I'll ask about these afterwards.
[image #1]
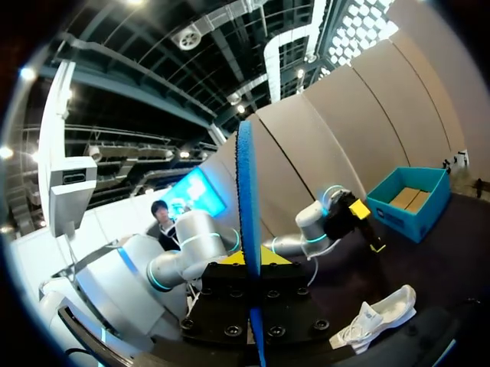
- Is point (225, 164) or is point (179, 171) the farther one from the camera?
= point (179, 171)
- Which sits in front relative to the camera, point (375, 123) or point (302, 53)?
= point (375, 123)
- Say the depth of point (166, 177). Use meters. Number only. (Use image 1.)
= 5.81
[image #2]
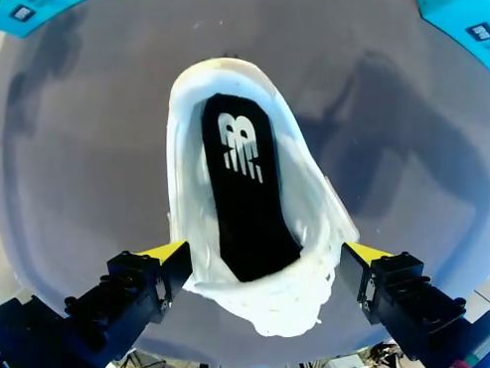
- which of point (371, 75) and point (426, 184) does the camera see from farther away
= point (426, 184)
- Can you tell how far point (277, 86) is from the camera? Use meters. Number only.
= 0.19
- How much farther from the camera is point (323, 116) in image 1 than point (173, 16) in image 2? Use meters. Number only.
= 1.56
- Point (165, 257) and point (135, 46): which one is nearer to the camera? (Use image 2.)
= point (165, 257)
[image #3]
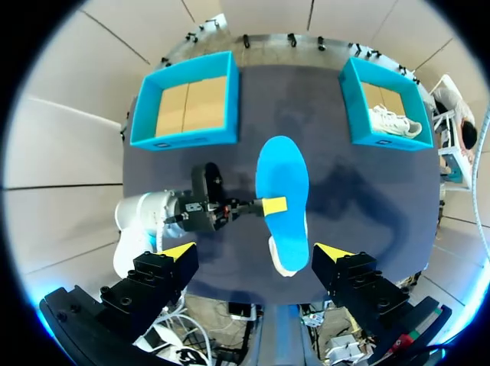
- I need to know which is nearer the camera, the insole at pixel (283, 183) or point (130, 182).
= insole at pixel (283, 183)
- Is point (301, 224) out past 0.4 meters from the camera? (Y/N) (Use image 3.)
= N
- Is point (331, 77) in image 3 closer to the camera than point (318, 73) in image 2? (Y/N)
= N
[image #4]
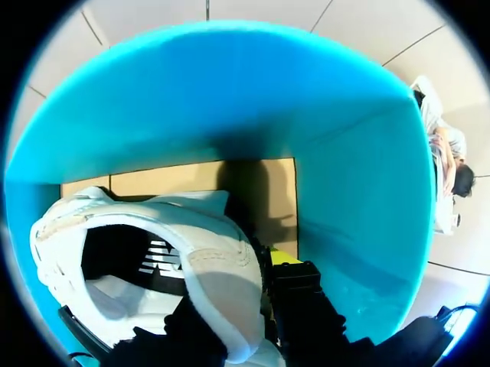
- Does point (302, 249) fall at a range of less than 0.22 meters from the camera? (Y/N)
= Y
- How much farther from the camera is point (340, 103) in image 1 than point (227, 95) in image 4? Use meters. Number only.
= 1.51
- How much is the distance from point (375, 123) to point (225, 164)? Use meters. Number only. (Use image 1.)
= 1.99
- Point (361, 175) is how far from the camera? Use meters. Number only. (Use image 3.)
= 0.49
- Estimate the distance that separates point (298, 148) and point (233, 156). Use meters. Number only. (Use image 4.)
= 0.06
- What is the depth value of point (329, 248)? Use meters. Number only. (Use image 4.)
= 0.11
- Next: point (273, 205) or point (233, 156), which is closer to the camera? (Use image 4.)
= point (233, 156)
